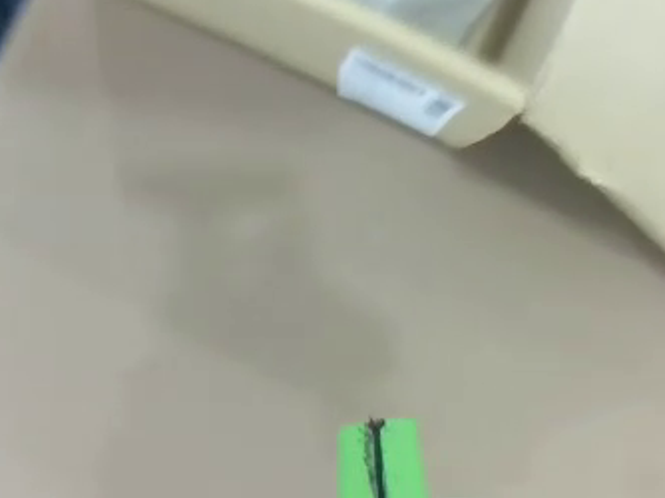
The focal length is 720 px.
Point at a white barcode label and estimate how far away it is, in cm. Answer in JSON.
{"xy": [413, 90], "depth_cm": 27.6}
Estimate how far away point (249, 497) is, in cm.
37.8
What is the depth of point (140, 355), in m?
0.372
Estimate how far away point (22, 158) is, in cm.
36.4
